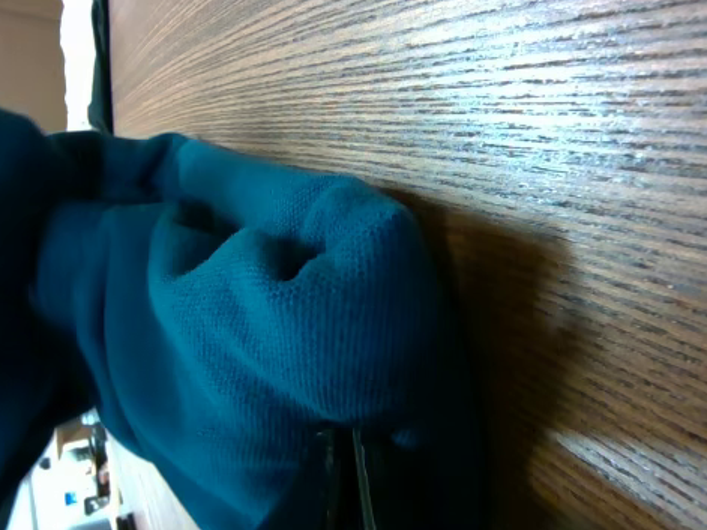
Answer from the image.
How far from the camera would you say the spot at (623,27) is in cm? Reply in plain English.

The z-distance from the camera to the spot at (623,27) is 6.2 centimeters.

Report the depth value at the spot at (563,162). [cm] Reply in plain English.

The spot at (563,162) lies at roughly 7.1 centimeters from the camera.

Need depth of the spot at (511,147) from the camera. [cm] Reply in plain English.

The camera is separated from the spot at (511,147) by 7.9 centimeters.

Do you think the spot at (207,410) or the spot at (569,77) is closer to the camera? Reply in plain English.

Between the spot at (207,410) and the spot at (569,77), the lens is nearest to the spot at (569,77).

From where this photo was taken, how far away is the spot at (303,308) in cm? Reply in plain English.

Seen from the camera, the spot at (303,308) lies at a depth of 8.2 centimeters.

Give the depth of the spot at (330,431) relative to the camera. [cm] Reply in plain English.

Seen from the camera, the spot at (330,431) lies at a depth of 8.3 centimeters.

